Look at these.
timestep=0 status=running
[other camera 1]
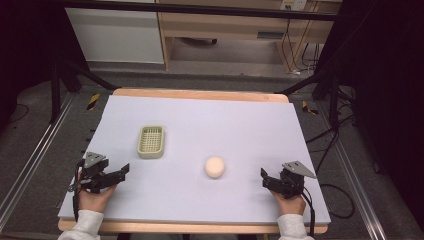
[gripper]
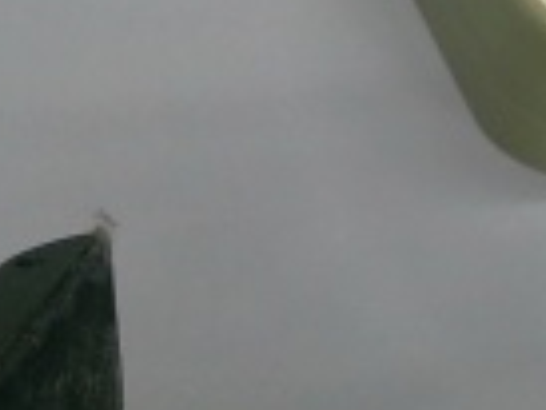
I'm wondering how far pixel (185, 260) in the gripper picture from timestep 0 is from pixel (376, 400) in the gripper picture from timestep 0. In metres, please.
0.043m.
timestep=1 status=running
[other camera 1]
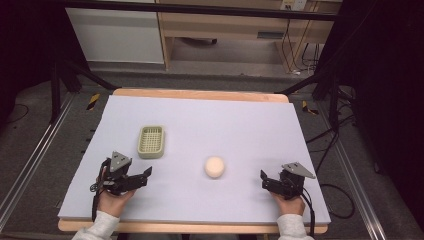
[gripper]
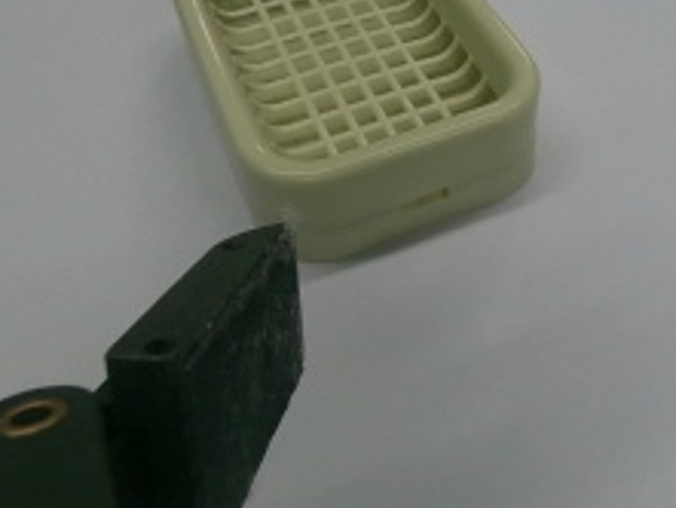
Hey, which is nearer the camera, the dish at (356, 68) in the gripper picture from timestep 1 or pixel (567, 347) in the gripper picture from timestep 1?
Pixel (567, 347) in the gripper picture from timestep 1.
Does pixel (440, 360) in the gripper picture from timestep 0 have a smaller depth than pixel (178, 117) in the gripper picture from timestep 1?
Yep.
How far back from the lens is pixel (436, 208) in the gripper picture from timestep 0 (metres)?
0.168m.
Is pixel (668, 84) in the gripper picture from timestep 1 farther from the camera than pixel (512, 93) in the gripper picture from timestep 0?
Yep.
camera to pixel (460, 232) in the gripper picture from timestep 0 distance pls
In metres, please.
0.164m.
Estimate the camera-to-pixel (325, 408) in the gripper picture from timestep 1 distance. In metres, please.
0.163m.
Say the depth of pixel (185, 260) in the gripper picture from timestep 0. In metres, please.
0.159m.
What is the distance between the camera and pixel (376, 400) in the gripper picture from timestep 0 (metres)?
0.144m.
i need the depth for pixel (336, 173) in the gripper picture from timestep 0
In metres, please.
0.172m.
